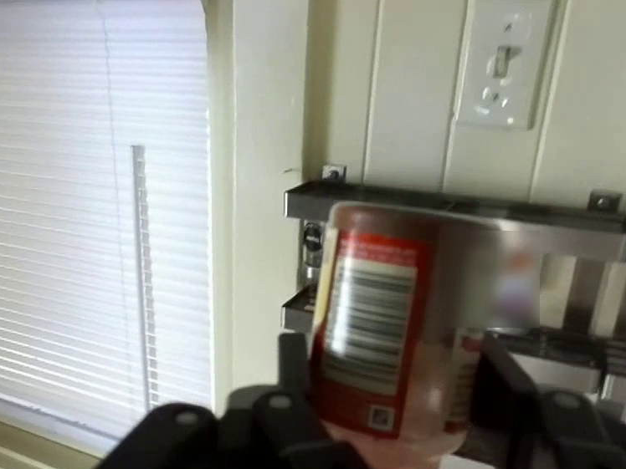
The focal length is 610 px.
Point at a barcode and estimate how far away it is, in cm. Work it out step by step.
Position in the image: (371, 297)
Endpoints: (356, 387), (377, 261)
Size in the image = sqrt((377 - 356)^2 + (387 - 261)^2) = 128 px
Physical size ≈ 2.9 cm
Depth = focal length * physical size / size in the image = 610 * 2.9 / 128 = 13.8 cm
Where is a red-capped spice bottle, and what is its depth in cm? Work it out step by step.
Position in the image: (412, 259)
Endpoints: (313, 338), (475, 368)
Size in the image = sqrt((475 - 313)^2 + (368 - 338)^2) = 165 px
Physical size ≈ 3.8 cm
Depth = focal length * physical size / size in the image = 610 * 3.8 / 165 = 14.0 cm
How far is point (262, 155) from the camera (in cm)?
67.9
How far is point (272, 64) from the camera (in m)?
0.64
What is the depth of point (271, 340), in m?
0.75
